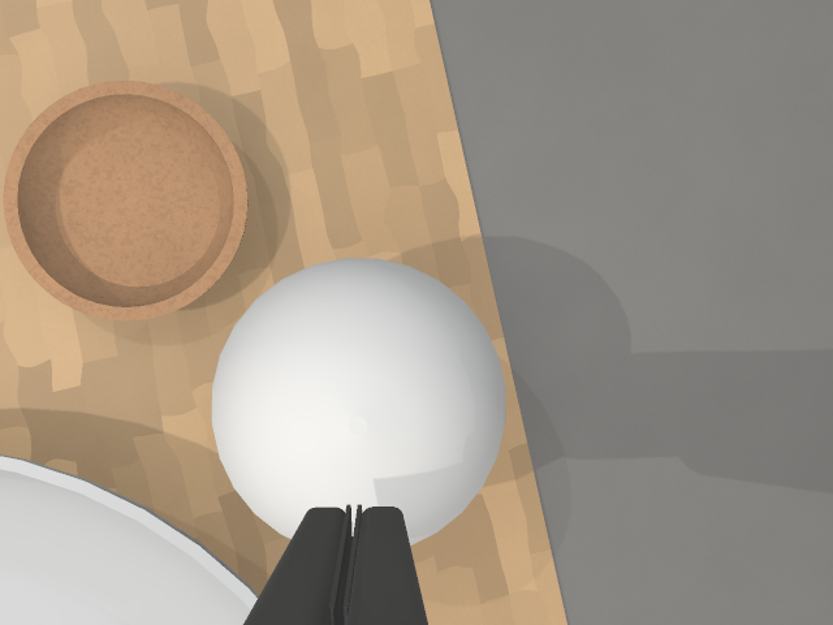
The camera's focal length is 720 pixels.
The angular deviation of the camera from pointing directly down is 4°.
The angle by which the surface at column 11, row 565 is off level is 18°.
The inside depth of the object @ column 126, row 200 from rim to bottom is 9 millimetres.
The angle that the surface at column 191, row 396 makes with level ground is 0°.
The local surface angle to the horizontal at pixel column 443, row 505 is 49°.
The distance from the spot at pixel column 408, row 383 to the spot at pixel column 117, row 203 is 105 millimetres.
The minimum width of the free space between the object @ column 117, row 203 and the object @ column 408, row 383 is 18 millimetres.
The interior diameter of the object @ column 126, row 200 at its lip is 54 millimetres.
